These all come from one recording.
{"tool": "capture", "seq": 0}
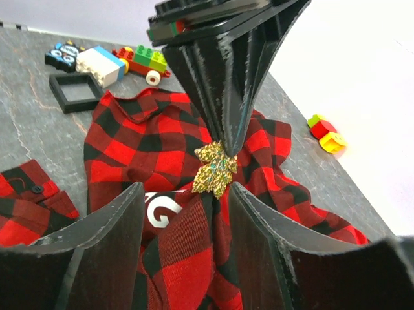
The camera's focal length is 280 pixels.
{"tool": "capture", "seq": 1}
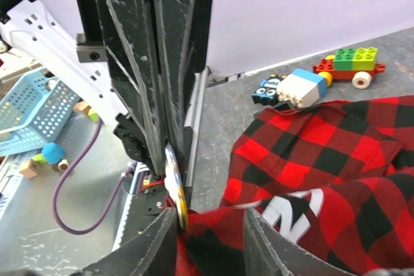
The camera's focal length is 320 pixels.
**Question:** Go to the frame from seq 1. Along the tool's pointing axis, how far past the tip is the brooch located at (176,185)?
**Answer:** 0.7 cm.

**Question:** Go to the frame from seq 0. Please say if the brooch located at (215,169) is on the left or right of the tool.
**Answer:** Right.

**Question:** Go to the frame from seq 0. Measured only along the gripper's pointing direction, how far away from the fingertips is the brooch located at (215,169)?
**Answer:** 2.8 cm.

